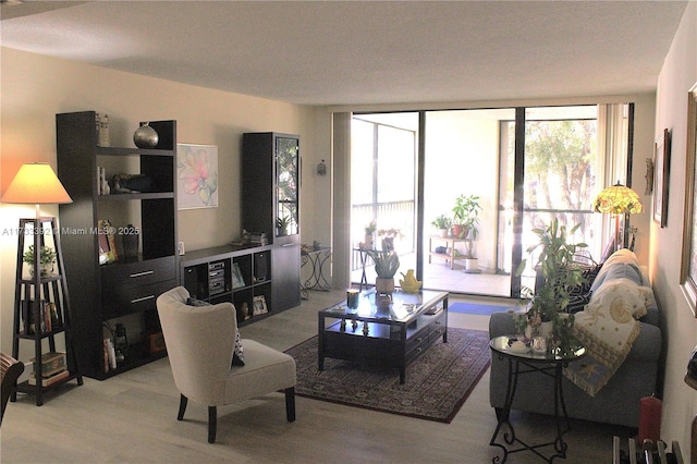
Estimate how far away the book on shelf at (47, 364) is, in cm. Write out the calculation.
Edges: (32, 365), (66, 365)
Actual size ~ 24.1 cm
Size in the image = 66 - 32 = 34 px
Focal length ~ 600 px
Depth = focal length * actual size / size in the image = 600 * 24.1 / 34 = 425.3 cm
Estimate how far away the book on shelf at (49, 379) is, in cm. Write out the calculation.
Edges: (27, 381), (69, 374)
Actual size ~ 30.0 cm
Size in the image = sqrt((69 - 27)**2 + (381 - 374)**2) = 43 px
Depth = focal length * actual size / size in the image = 600 * 30.0 / 43 = 418.6 cm
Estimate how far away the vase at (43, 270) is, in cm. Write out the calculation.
Edges: (28, 271), (53, 269)
Actual size ~ 18.1 cm
Size in the image = sqrt((53 - 28)**2 + (271 - 269)**2) = 25 px
Depth = focal length * actual size / size in the image = 600 * 18.1 / 25 = 434.4 cm
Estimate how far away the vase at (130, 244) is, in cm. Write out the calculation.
Edges: (130, 223), (130, 259)
Actual size ~ 29.7 cm
Size in the image = 259 - 223 = 36 px
Depth = focal length * actual size / size in the image = 600 * 29.7 / 36 = 495.0 cm
